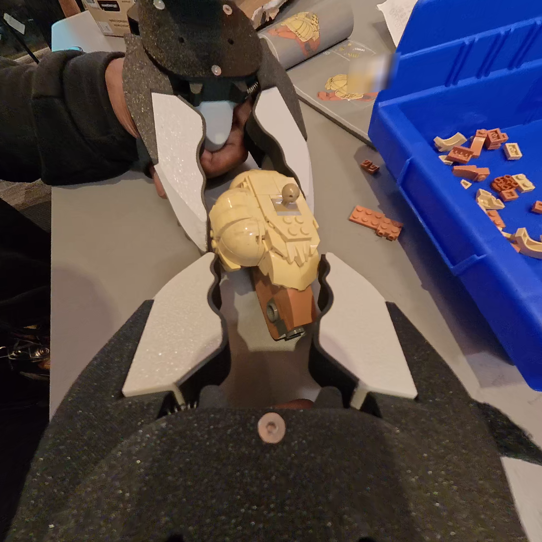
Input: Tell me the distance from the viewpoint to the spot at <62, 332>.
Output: 0.185 m
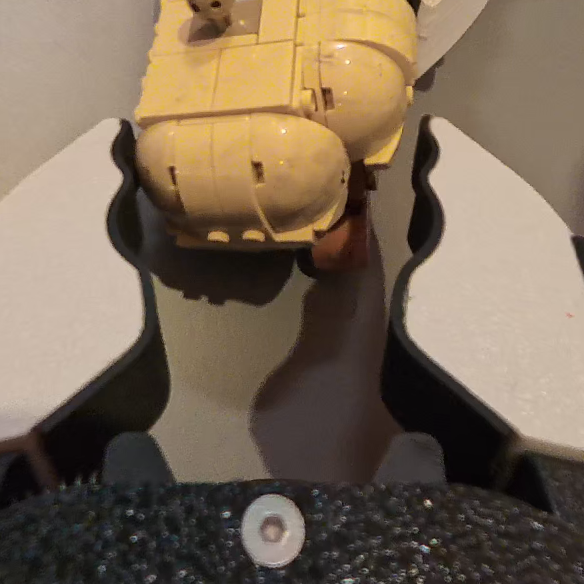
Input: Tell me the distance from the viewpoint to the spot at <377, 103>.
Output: 0.107 m
